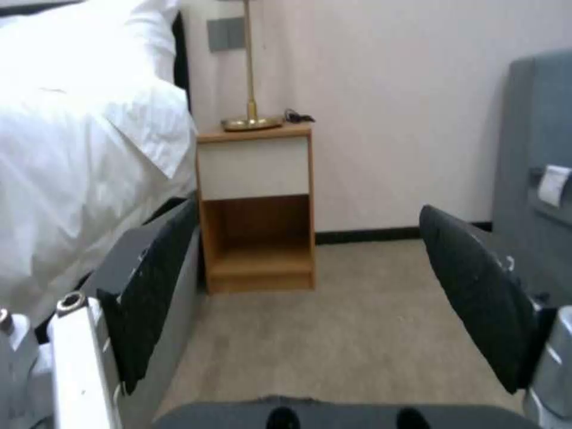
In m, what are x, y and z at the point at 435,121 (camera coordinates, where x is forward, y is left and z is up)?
(1.237, -0.639, 0.297)

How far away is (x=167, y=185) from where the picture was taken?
72.6 cm

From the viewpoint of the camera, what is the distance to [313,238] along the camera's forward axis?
40.78 inches

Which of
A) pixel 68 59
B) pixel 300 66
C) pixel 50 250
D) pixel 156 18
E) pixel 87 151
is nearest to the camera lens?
pixel 50 250

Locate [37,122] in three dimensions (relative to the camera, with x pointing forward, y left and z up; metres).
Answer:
(0.438, 0.381, 0.105)

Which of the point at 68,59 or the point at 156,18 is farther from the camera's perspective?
the point at 156,18

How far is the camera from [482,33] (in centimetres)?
116.1

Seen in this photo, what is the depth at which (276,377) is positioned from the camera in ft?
2.44

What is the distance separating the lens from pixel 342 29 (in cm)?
118.4

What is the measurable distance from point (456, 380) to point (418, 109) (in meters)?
0.84

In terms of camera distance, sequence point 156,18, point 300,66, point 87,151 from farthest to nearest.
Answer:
point 300,66 > point 156,18 > point 87,151

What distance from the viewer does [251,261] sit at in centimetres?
111.9

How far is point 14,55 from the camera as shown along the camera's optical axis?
98.3cm

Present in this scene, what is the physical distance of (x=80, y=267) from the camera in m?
0.48

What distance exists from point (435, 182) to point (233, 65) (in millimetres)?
959

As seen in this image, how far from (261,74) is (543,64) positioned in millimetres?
1055

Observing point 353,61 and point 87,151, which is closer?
point 87,151

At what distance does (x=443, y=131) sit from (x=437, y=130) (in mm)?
25

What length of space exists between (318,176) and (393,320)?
0.58 metres

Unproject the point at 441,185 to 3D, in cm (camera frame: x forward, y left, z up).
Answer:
(129.0, -68.9, 9.4)

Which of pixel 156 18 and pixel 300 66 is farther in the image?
pixel 300 66

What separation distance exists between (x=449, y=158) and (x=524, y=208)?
1.008 feet

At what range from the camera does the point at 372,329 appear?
34.15 inches
